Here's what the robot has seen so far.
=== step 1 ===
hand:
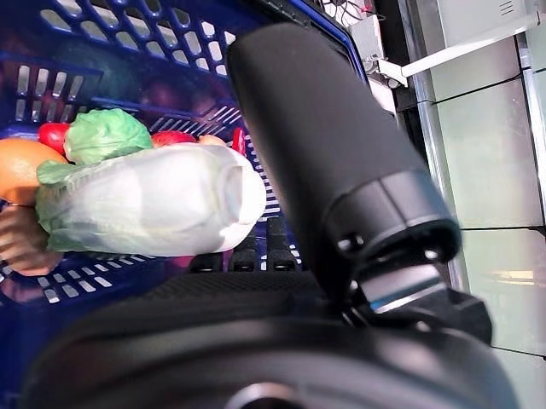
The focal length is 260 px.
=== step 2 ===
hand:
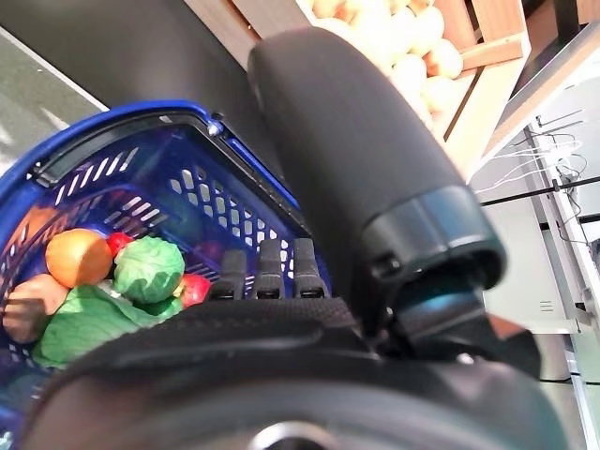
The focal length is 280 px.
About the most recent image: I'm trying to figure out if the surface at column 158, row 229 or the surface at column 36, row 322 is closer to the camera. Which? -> surface at column 36, row 322
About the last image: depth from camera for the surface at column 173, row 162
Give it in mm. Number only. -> 286
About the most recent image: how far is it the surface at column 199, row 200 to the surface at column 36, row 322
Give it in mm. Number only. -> 203
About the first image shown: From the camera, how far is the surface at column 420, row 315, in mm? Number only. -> 56
